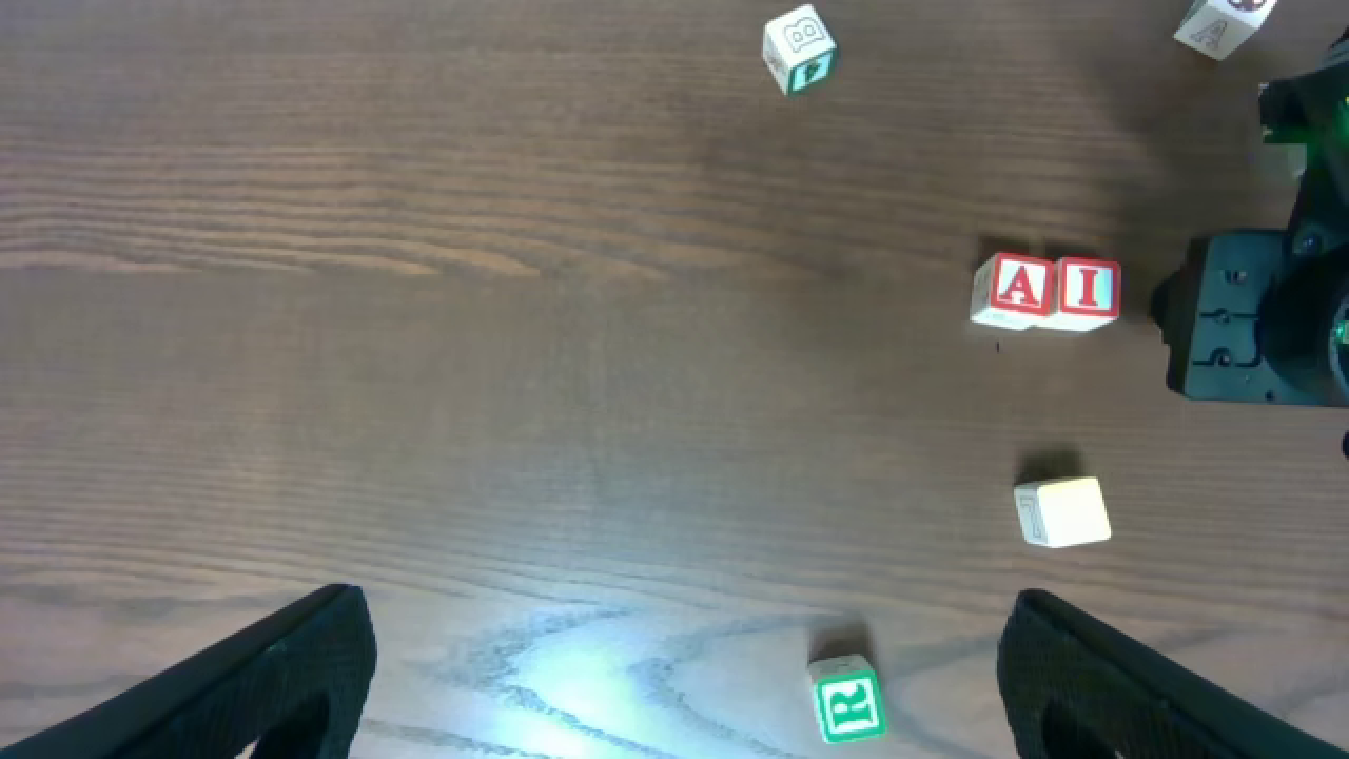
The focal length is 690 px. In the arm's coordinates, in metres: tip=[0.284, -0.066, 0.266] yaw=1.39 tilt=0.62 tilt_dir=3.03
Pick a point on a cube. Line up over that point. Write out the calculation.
Cube: pixel (1023, 289)
Going straight down, the gripper lands at: (698, 528)
Gap right in the image ≈ 0.163 m
Gap up in the image ≈ 0.121 m
Image right, in the arm's axes = (cos(yaw), sin(yaw)) = (cos(1.39), sin(1.39)) = (0.180, 0.984)
Image up, in the arm's axes = (-sin(yaw), cos(yaw)) = (-0.984, 0.180)
Move = gap right × image right + gap up × image up = 0.163 × (0.180, 0.984) + 0.121 × (-0.984, 0.180) = (-0.090, 0.182) m
Target = tip + move = (0.284, -0.066) + (-0.090, 0.182) = (0.194, 0.116) m
Length of the move = √((-0.090)² + 0.182²) = 0.203 m
Lined up already (within 0.02 m)? 0.203 ≥ 0.02, so no
